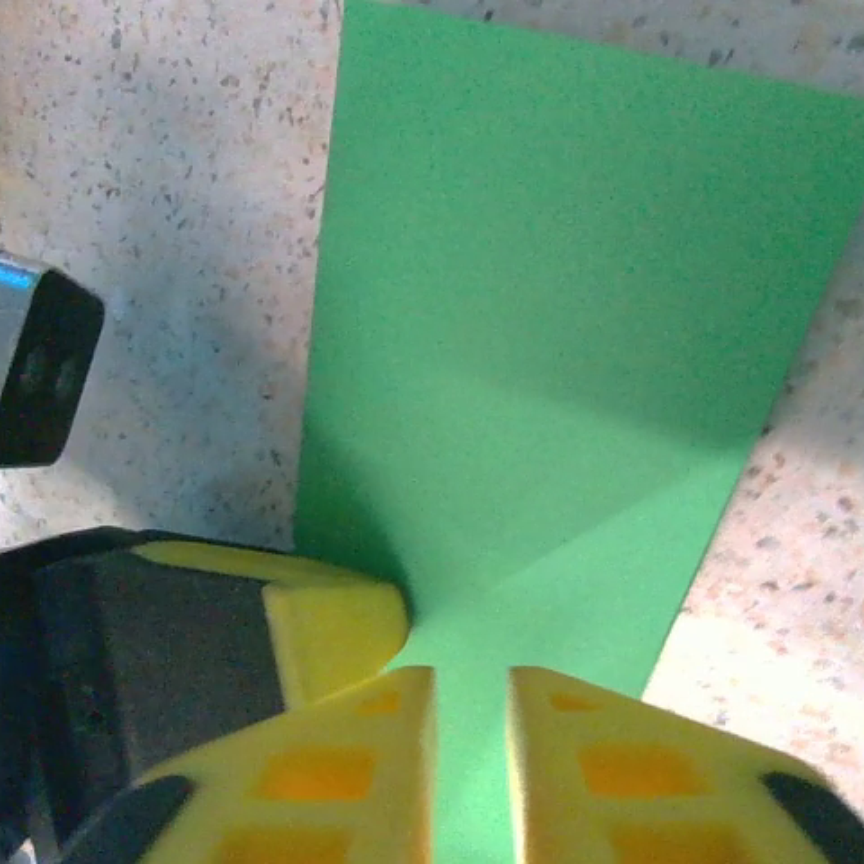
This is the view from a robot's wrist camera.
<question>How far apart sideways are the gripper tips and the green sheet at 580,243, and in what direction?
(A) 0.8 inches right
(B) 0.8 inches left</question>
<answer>(A) 0.8 inches right</answer>
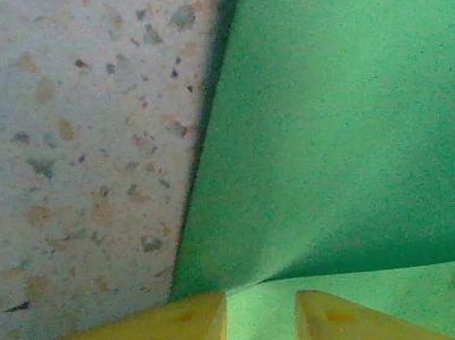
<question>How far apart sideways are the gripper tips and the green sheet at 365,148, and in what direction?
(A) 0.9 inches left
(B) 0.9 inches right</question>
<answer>(B) 0.9 inches right</answer>
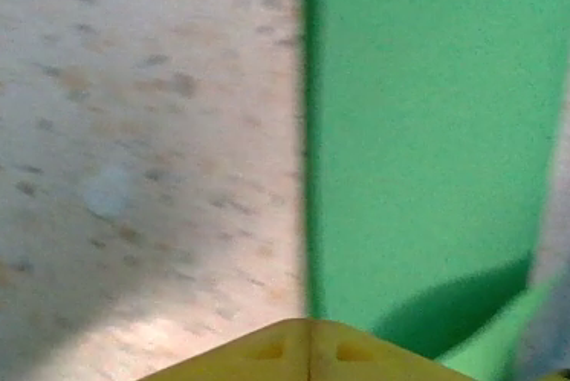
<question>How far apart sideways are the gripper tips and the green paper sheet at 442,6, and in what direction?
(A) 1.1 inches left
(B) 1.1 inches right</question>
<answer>(B) 1.1 inches right</answer>
